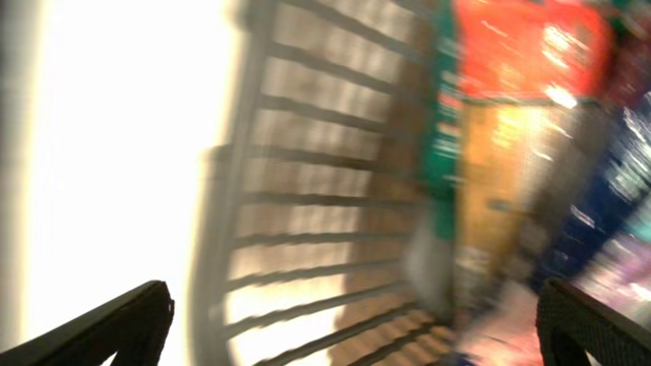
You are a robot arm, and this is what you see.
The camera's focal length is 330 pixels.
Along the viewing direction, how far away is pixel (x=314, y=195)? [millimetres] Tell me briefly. 293 millimeters from the camera.
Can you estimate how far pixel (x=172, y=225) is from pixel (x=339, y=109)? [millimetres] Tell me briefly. 165 millimeters
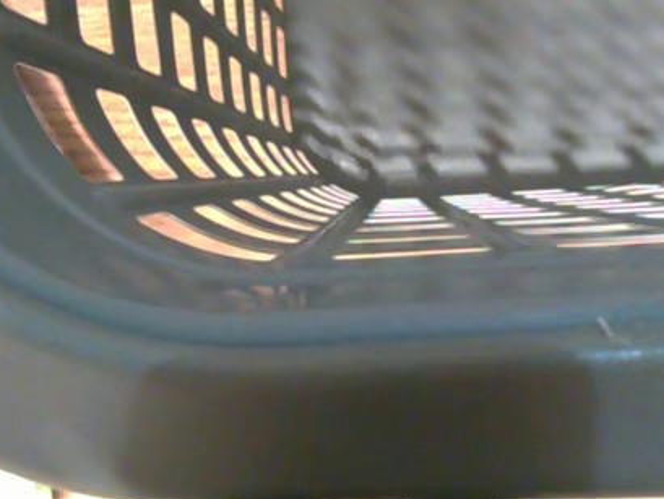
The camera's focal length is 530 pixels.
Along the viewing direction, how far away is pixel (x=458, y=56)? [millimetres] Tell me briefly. 292 millimeters from the camera.
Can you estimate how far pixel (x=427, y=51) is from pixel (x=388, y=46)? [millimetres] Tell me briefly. 22 millimeters
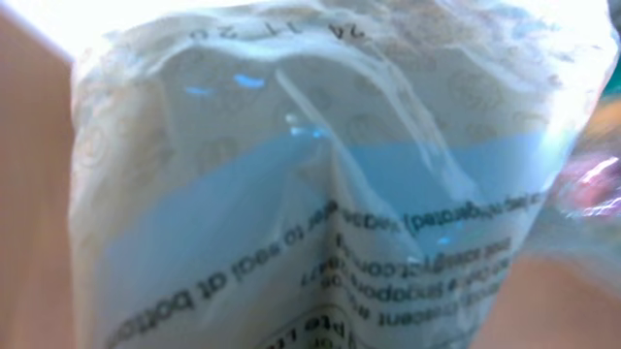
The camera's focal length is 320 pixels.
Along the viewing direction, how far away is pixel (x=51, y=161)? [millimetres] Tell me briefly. 540 millimeters from the camera.
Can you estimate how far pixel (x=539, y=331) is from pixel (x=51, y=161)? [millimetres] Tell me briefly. 772 millimeters
